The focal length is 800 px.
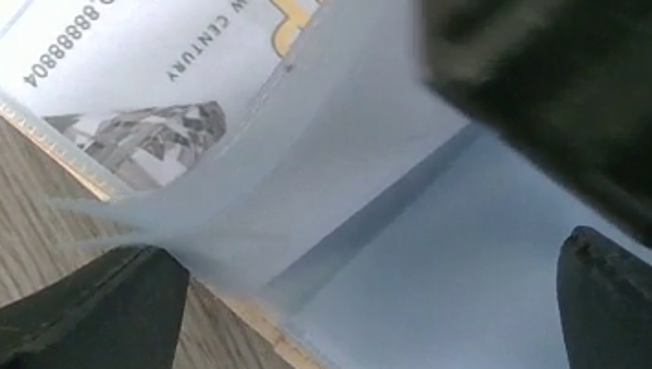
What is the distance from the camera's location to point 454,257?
14.8 centimetres

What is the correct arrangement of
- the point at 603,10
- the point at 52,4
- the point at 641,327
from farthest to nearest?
1. the point at 52,4
2. the point at 641,327
3. the point at 603,10

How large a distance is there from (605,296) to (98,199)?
0.095 m

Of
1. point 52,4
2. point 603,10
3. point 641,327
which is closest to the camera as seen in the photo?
point 603,10

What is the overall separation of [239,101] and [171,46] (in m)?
0.014

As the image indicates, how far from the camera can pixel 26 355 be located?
88mm

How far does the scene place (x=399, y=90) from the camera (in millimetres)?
134

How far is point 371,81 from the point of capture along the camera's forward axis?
0.133 m

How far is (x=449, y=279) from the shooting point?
0.150 m

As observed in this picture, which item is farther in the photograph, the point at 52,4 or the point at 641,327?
the point at 52,4

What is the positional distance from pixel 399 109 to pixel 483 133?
0.056ft

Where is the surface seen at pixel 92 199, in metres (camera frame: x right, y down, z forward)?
(-0.044, 0.003, 0.156)

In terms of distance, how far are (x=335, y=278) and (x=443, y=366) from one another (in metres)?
0.030

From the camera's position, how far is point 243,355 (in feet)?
0.552

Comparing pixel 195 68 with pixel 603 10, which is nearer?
pixel 603 10

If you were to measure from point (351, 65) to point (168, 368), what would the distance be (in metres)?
0.061

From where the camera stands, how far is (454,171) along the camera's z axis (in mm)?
142

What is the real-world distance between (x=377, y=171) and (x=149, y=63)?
0.042 m

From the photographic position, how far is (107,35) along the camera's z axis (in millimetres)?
129

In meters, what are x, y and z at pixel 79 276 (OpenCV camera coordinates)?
(-0.035, 0.013, 0.117)

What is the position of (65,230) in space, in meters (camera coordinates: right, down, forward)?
(-0.050, 0.009, 0.159)

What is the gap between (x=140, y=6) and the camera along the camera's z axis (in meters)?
0.127

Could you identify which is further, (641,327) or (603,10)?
(641,327)
